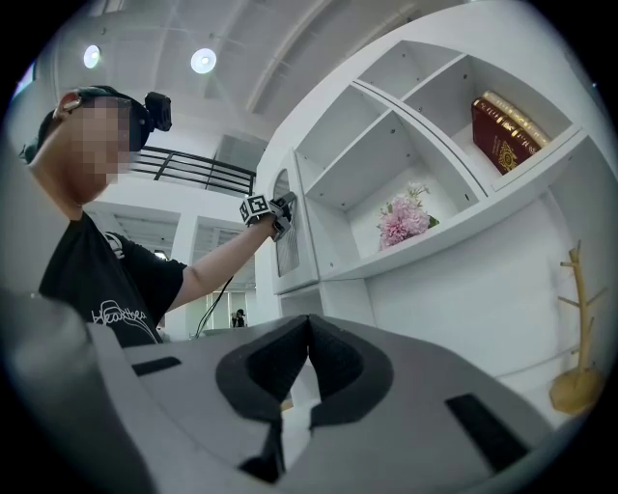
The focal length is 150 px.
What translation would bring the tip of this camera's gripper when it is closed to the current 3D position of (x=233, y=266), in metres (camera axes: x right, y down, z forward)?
(-0.201, 0.010, 0.271)

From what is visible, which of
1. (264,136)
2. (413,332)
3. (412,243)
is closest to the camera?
(412,243)

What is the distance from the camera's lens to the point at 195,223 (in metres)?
1.52

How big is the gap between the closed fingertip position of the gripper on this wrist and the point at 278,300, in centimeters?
52.9

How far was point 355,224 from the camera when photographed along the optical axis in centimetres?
60.3

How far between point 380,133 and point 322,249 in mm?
385

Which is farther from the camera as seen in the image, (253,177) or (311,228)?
(253,177)

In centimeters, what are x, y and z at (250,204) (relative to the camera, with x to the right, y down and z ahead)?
(-16.7, -11.7, 40.0)

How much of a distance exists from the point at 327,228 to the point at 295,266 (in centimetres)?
17.8

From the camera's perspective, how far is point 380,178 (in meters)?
0.48

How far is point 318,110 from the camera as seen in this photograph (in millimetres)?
1008

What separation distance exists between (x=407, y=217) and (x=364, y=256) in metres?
0.35

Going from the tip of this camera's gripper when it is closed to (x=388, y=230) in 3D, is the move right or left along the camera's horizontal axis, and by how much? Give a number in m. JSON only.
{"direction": "right", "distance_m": 0.160}

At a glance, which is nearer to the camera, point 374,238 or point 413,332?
point 413,332

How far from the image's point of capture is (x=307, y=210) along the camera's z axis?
494 millimetres

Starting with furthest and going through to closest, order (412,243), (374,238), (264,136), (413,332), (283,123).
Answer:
(264,136) > (283,123) > (374,238) > (413,332) > (412,243)

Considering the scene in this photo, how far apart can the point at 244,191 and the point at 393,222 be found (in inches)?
104.96

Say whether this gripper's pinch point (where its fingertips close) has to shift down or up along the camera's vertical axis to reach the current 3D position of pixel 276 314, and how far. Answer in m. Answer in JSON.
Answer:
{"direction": "down", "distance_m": 0.534}

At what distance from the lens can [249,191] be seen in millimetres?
2400

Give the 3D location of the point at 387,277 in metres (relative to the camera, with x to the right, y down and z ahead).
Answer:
(0.279, 0.117, 0.466)

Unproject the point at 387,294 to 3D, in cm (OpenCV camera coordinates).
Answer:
(27.7, 17.7, 45.5)

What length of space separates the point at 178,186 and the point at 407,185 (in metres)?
2.43

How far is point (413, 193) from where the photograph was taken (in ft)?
0.74

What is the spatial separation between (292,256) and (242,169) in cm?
274.8

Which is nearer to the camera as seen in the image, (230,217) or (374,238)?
(374,238)

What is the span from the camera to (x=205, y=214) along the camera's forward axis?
1.63 metres

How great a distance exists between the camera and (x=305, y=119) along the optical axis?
3.864 ft
